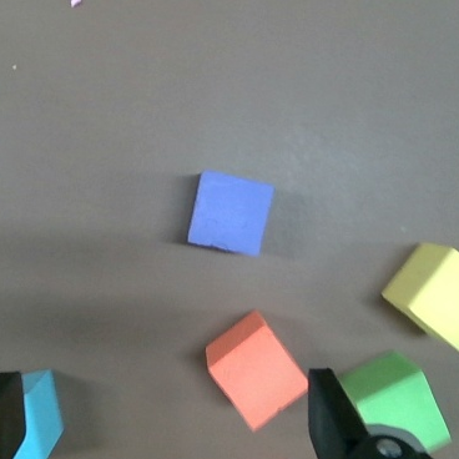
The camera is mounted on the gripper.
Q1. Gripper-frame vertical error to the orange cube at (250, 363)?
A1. Down 9.6 centimeters

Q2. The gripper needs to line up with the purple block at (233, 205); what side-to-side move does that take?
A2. Right 4.1 centimeters

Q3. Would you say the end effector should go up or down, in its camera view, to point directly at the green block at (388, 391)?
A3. Down

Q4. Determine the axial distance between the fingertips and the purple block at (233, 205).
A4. Around 22.9 centimeters

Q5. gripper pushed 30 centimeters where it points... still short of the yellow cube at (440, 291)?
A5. No

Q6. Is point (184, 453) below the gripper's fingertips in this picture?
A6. Yes

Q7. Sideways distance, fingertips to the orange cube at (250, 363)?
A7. Right 5.4 centimeters

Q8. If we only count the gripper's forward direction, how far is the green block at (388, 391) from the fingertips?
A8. Around 20.4 centimeters

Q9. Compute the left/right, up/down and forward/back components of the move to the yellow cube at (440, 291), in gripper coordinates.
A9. Right 20.8 centimeters, down 3.9 centimeters, forward 21.8 centimeters

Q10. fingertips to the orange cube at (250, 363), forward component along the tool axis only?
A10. Around 21.2 centimeters

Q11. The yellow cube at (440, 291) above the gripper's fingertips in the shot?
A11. Yes

